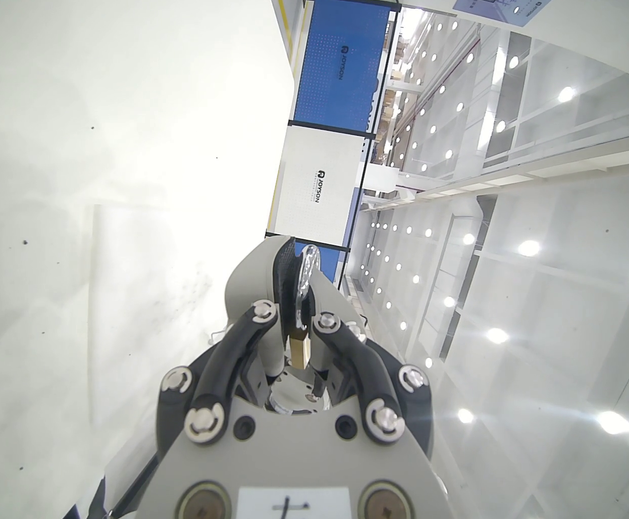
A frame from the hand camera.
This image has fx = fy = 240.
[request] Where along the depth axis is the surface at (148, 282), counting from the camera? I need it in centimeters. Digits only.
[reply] 23
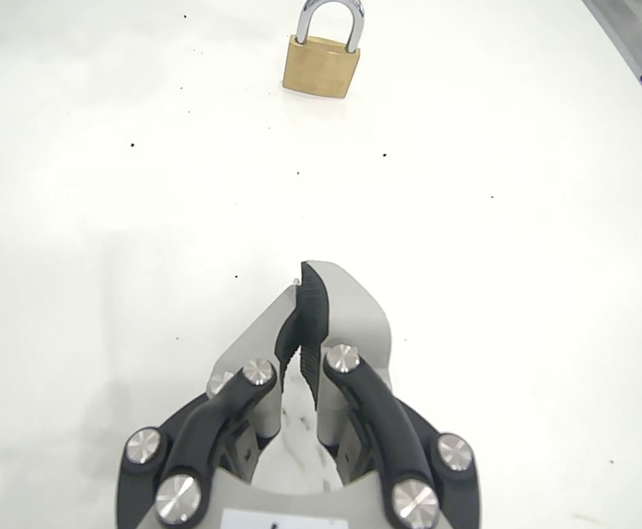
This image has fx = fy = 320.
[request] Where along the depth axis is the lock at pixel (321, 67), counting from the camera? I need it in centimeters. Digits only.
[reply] 21
